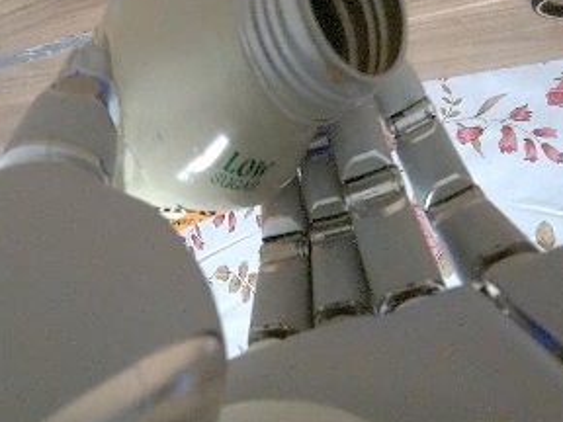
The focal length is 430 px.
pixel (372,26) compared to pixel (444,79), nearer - Pixel (372,26).
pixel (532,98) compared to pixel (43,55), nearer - Pixel (43,55).
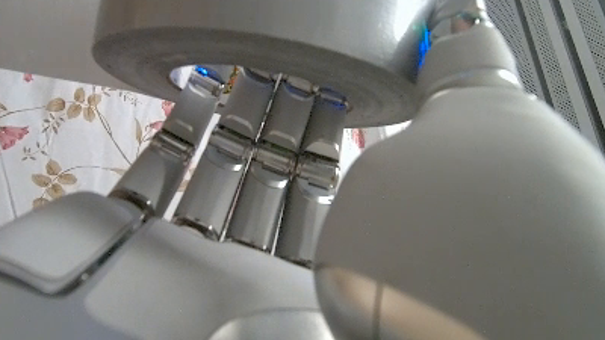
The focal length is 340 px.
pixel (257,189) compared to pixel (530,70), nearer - Pixel (257,189).
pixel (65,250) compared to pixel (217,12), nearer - Pixel (65,250).
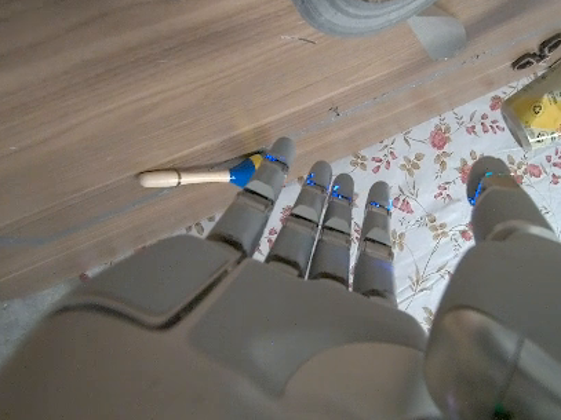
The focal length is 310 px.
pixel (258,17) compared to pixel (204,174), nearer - Pixel (258,17).
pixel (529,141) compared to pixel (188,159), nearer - Pixel (529,141).
